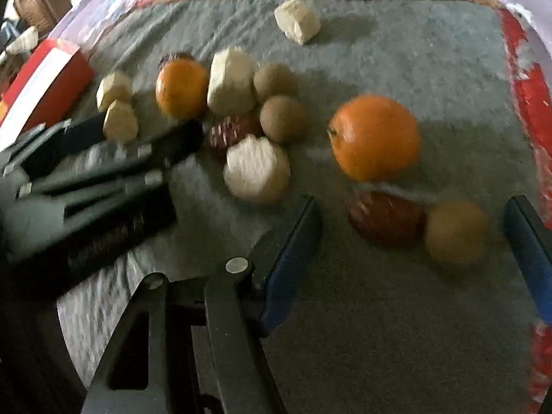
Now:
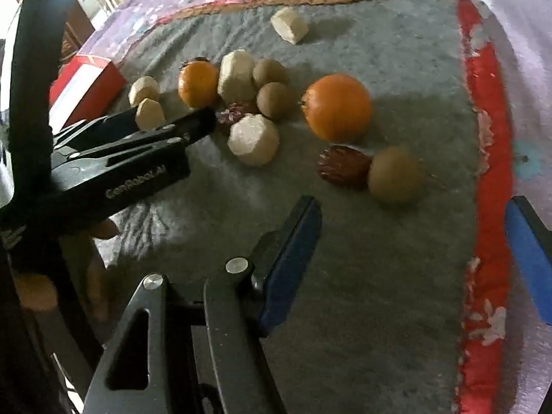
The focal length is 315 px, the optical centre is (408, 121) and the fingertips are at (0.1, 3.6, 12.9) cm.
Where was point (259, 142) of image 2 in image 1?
[268, 179]
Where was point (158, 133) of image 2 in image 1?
[132, 162]
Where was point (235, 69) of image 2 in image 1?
[230, 73]
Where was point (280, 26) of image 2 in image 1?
[286, 21]
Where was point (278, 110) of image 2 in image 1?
[289, 133]
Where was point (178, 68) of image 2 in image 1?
[155, 63]
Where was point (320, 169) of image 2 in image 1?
[358, 224]
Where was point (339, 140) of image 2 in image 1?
[376, 180]
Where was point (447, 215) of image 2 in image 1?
[513, 276]
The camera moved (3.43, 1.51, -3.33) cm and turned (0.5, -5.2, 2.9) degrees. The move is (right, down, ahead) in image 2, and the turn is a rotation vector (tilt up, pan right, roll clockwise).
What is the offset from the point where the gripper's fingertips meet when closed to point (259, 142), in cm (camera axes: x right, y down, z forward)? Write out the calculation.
In image 1: (268, 179)
Lens distortion: too large to triangulate
Depth: about 15.0 cm
Right of the camera: about -7.7 cm
Down from the camera: about 1.1 cm
From the fingertips = (right, down, depth) - fingertips = (-7.7, 1.1, 15.0) - (0.1, 3.6, 12.9) = (-7.8, -2.5, 2.1) cm
Between the fingers? no
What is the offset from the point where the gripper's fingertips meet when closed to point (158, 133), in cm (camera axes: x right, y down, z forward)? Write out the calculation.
In image 1: (132, 162)
Lens distortion: too large to triangulate
Depth: about 12.7 cm
Right of the camera: about -13.1 cm
Down from the camera: about 0.6 cm
From the fingertips = (right, down, depth) - fingertips = (-13.1, 0.6, 12.7) - (0.1, 3.6, 12.9) = (-13.2, -3.0, -0.2) cm
Between the fingers? no
